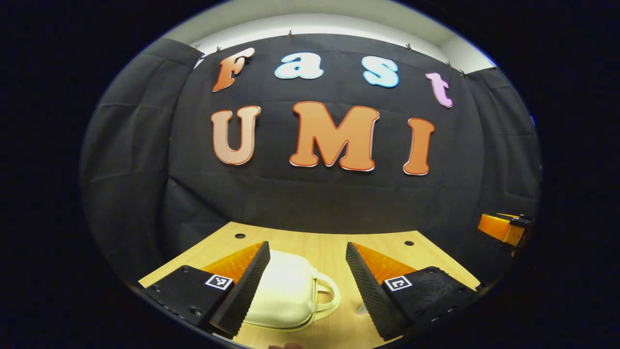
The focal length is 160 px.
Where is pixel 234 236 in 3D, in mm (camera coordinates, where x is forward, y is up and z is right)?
(752, -385, -431)

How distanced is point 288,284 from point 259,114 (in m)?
0.760

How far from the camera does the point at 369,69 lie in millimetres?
584

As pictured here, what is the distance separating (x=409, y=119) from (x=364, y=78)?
0.330 metres

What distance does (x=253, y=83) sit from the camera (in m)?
0.624

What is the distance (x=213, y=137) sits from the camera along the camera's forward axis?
2.286 ft

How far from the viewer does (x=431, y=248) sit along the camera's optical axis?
1.986ft

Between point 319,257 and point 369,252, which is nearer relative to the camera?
point 369,252

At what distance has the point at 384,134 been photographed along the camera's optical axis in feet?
2.160

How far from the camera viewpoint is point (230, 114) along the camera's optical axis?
2.180ft

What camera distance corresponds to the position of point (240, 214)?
32.61 inches

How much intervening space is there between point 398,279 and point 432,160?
0.854 m

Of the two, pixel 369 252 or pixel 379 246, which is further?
pixel 379 246

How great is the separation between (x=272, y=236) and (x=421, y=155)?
974 millimetres

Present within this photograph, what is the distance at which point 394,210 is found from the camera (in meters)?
0.737

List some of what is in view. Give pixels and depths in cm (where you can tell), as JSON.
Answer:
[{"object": "black cloth wall", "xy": [300, 198], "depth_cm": 76.0}, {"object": "wooden table", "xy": [319, 245], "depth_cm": 76.9}, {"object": "small cream suitcase", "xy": [286, 291]}]

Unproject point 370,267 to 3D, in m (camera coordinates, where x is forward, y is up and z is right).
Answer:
(0.101, -0.085, 0.050)

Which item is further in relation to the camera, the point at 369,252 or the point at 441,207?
the point at 441,207
